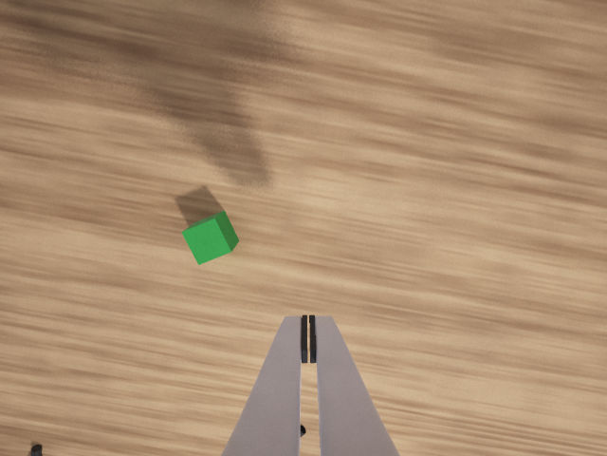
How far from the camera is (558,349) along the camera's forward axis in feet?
0.687

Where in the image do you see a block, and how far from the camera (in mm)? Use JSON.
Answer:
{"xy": [211, 237], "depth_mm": 177}

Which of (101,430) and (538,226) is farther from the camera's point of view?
(101,430)

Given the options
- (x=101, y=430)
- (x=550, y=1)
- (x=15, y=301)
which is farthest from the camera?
(x=101, y=430)

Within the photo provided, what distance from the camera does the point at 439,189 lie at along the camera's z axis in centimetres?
18.6

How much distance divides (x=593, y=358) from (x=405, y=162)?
17.1 centimetres

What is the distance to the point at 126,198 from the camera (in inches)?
7.58

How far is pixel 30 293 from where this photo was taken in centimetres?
21.0

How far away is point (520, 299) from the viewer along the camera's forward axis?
20.1 centimetres

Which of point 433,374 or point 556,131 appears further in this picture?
point 433,374

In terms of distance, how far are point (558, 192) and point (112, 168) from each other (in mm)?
243

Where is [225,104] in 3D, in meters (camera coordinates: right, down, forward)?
(-0.041, -0.064, 0.178)

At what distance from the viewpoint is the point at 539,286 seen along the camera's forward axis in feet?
0.652

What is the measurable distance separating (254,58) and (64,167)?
12.1 centimetres

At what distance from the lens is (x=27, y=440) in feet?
0.790

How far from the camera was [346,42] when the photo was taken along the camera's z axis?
0.168 metres

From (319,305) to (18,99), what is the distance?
0.198 meters

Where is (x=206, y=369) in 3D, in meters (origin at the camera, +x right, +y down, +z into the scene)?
(-0.063, 0.091, 0.221)
